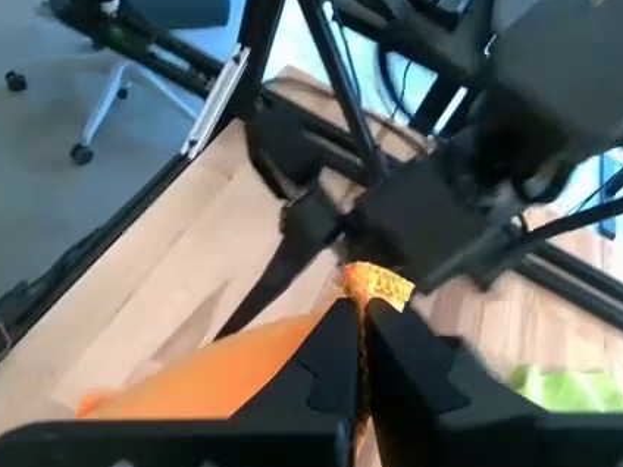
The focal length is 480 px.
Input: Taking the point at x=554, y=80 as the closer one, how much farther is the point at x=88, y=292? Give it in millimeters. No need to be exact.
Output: 284 mm
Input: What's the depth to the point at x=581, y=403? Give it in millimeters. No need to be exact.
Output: 542 mm
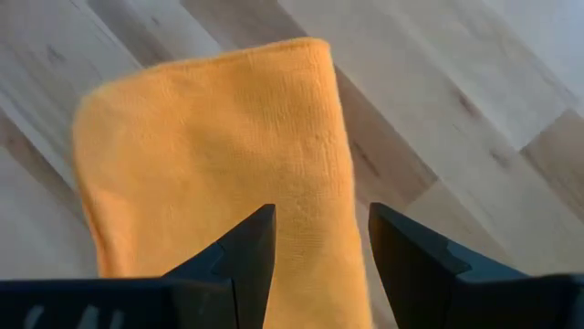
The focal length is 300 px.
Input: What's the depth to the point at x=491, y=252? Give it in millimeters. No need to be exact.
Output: 173 mm
